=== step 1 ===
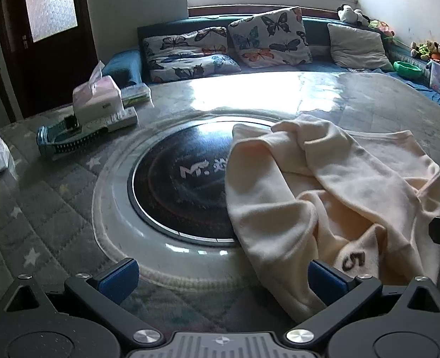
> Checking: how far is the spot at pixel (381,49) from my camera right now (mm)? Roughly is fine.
1865 millimetres
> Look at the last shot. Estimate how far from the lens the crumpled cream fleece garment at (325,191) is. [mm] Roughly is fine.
247 millimetres
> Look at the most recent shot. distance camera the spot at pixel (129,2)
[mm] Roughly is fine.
1617 millimetres
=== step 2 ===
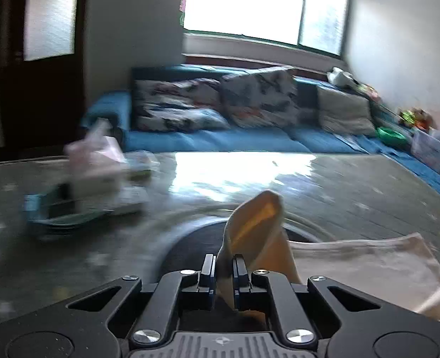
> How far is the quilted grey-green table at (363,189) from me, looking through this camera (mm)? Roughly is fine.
497 millimetres
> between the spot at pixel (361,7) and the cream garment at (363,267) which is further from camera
The spot at pixel (361,7)
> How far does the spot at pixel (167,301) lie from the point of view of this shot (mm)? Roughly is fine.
79 millimetres
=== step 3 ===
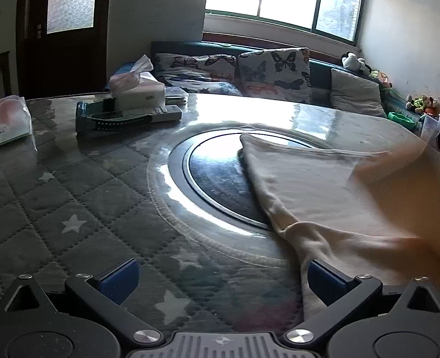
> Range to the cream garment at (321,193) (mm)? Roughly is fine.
297 millimetres
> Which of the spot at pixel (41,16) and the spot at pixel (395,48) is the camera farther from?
The spot at pixel (395,48)
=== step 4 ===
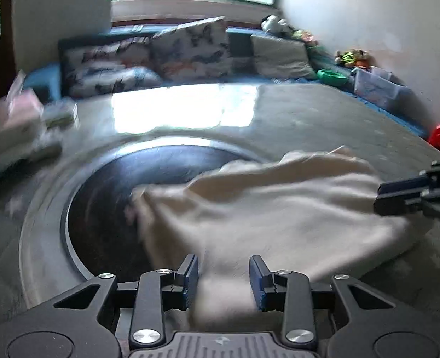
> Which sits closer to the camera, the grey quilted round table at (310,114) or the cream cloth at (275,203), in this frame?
The cream cloth
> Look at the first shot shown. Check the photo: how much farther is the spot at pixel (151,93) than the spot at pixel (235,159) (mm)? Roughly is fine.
266 millimetres
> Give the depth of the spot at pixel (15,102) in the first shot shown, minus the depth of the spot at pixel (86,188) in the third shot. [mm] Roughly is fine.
1533 millimetres
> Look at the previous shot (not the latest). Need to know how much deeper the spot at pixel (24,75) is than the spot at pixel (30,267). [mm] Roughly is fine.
1588 millimetres
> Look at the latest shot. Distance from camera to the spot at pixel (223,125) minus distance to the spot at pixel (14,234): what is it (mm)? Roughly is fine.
212 millimetres
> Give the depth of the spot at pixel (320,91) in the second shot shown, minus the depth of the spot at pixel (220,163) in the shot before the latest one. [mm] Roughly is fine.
1784 millimetres
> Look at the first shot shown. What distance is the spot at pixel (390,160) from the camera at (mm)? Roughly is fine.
300 millimetres
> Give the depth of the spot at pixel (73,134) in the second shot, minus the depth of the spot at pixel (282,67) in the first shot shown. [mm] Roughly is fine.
278 millimetres
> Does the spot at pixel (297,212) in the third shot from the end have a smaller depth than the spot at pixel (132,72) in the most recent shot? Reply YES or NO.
YES
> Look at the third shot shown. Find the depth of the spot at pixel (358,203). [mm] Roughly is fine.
285 millimetres
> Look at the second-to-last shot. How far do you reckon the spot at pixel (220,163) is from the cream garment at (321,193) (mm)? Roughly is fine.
130 millimetres
